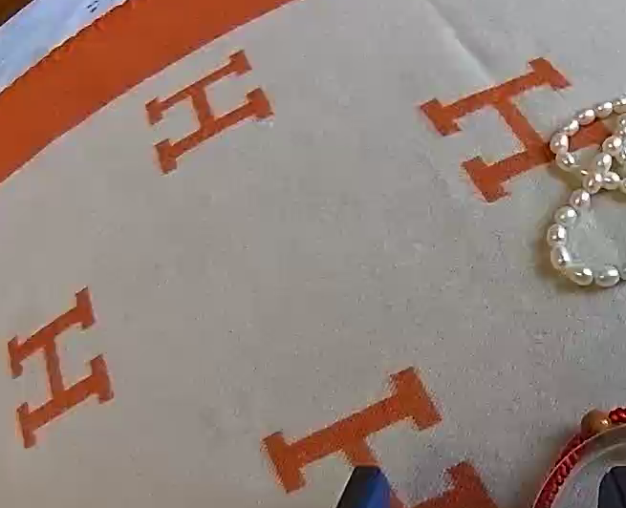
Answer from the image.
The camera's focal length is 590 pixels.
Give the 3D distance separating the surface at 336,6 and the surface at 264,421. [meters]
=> Estimated: 0.158 m.
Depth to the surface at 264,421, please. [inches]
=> 6.1 in.
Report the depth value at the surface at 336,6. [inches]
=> 8.7 in.
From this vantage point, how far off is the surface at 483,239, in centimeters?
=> 15.5 cm or so.
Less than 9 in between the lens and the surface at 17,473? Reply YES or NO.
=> YES
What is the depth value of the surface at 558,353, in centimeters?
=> Roughly 13.4 cm from the viewpoint.
